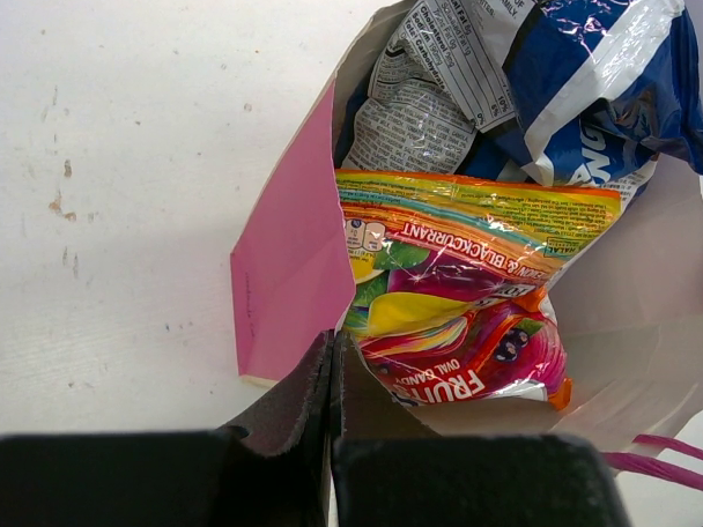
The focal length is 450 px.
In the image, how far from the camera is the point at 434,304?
17.1 centimetres

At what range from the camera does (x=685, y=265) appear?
0.197 meters

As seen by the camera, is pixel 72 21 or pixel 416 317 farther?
pixel 72 21

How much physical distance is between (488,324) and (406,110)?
0.093 meters

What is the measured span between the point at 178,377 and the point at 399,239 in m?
0.270

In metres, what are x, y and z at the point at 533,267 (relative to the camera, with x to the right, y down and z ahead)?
(0.069, 0.002, 0.167)

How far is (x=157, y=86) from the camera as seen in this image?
1.337 ft

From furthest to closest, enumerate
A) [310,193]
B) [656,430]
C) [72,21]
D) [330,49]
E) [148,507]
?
1. [330,49]
2. [72,21]
3. [656,430]
4. [310,193]
5. [148,507]

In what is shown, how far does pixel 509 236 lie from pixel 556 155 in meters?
0.033

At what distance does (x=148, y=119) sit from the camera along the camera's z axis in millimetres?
399

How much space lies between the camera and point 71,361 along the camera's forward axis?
343 millimetres

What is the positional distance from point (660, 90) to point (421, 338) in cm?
11.7

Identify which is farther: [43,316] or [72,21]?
[72,21]

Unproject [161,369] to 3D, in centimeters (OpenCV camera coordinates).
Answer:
(-15.1, 8.4, 36.0)

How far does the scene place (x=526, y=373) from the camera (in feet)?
0.620

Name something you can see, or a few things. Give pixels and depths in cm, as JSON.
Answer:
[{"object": "blue packet", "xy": [609, 60], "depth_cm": 13.0}, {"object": "orange packet", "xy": [471, 292], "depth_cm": 16.9}]

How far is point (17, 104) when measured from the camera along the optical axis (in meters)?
0.371

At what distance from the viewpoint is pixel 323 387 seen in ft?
0.324
